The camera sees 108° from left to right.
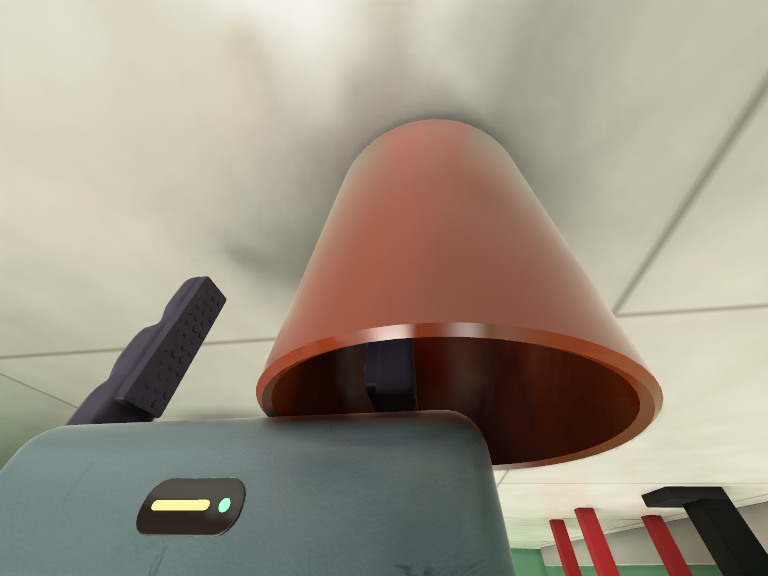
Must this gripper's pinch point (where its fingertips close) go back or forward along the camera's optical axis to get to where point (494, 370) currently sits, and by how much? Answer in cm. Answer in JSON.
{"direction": "back", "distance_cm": 1.8}

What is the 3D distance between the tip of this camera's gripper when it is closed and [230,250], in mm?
81

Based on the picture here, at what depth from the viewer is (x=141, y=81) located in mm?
94

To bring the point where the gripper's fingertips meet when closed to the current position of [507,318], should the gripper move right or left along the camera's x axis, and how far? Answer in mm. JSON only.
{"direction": "right", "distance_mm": 19}

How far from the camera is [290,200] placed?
124 mm

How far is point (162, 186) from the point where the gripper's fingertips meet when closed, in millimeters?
99

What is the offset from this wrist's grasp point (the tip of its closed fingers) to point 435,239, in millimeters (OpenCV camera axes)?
(13, -1, -72)

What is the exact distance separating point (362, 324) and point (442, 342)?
0.288 ft

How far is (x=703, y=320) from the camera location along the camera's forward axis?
0.574ft

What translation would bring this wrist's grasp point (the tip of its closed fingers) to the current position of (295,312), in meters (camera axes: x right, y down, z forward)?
(-0.013, 0.011, -0.067)

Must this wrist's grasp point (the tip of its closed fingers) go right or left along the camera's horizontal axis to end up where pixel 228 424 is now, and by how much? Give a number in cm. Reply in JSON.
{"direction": "left", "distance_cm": 2.9}

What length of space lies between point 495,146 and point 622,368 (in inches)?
2.96

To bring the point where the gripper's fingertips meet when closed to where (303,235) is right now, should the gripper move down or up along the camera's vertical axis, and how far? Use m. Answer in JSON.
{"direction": "up", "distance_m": 0.019}

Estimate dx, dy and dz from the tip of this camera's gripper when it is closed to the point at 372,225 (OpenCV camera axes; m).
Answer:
(0.002, -0.006, -0.063)

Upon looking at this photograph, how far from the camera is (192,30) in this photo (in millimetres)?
85

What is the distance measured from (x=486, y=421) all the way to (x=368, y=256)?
0.076m

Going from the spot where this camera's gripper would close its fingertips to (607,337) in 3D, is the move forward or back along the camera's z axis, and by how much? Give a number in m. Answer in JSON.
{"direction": "back", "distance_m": 0.081}

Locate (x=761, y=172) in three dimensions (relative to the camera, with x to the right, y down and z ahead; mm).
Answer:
(149, -46, 110)

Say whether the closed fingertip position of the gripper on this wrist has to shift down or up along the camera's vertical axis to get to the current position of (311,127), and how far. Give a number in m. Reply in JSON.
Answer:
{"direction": "up", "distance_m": 0.053}

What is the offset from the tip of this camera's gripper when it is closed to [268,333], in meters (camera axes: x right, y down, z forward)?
(-0.078, 0.039, 0.078)
